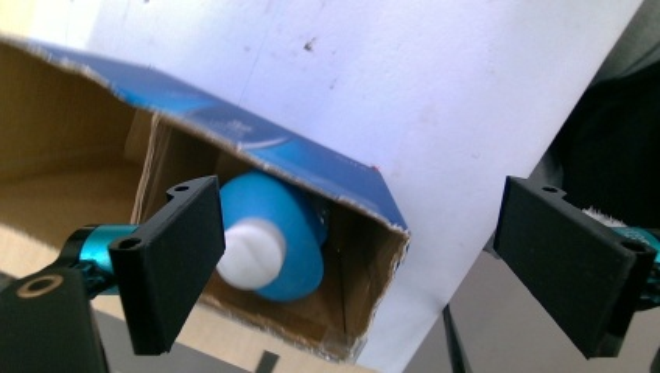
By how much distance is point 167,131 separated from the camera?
188mm

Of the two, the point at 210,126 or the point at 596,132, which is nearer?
the point at 210,126

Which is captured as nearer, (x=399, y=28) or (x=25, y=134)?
(x=25, y=134)

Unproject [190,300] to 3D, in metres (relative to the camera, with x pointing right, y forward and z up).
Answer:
(-0.034, 0.084, -0.029)

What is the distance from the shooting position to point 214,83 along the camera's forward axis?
329 mm

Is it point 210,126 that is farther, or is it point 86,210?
point 86,210

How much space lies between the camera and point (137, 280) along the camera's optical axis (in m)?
0.066

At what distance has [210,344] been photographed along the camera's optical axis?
0.407 m

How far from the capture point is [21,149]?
0.748 ft

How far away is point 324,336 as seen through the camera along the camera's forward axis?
224 millimetres

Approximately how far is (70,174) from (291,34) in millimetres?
224

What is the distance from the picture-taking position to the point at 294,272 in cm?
18.6

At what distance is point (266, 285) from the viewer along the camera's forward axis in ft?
0.596

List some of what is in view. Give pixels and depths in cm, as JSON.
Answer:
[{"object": "blue bottle", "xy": [274, 235], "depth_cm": 16.6}, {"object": "white cap", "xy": [248, 252], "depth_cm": 16.2}]

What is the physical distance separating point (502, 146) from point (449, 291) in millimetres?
170

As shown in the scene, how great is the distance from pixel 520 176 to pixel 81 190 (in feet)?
1.309

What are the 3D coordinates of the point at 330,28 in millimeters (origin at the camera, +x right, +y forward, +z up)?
(2, 314, 147)

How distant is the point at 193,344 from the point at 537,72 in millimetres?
480
